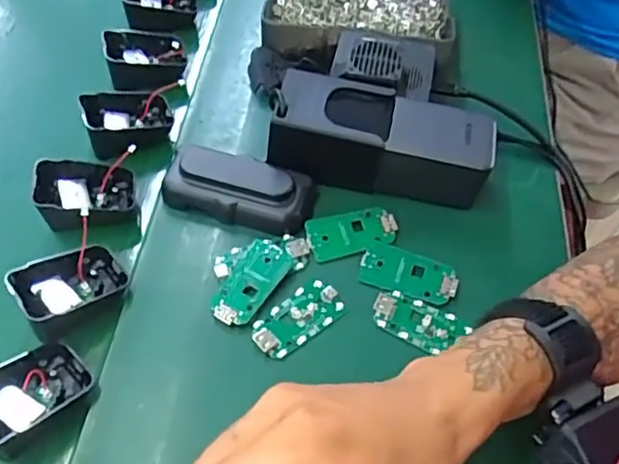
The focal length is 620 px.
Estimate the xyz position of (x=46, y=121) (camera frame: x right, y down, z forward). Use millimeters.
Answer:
(-237, -100, 547)

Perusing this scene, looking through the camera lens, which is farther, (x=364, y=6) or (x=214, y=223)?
(x=364, y=6)

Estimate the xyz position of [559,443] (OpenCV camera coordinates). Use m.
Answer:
(0.122, 0.104, 0.310)

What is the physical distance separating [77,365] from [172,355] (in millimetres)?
58

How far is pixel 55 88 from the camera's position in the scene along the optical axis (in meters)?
0.612

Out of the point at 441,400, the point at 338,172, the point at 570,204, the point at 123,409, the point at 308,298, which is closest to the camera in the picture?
the point at 441,400

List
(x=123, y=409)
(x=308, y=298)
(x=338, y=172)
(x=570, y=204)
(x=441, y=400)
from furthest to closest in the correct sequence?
(x=570, y=204) > (x=338, y=172) > (x=308, y=298) > (x=123, y=409) > (x=441, y=400)

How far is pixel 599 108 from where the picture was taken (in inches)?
27.86

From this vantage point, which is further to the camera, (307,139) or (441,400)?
(307,139)

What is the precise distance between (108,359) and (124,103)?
8.54 inches

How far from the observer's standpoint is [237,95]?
51.8 cm

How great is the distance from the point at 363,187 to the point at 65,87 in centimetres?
35.6

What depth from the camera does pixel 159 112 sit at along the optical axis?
0.499 metres

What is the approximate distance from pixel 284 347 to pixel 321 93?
0.181 m

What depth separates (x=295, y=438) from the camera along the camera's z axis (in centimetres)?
24.0

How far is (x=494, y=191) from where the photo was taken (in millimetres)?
478

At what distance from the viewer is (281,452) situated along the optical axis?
9.38 inches

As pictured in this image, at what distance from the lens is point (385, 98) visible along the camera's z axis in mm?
449

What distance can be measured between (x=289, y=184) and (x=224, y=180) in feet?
0.152

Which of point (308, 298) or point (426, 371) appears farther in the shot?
point (308, 298)

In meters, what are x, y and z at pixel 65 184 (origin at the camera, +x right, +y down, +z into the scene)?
(-0.178, -0.035, 0.441)

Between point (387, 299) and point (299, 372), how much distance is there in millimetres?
76

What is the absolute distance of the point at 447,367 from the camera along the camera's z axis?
31.0 cm
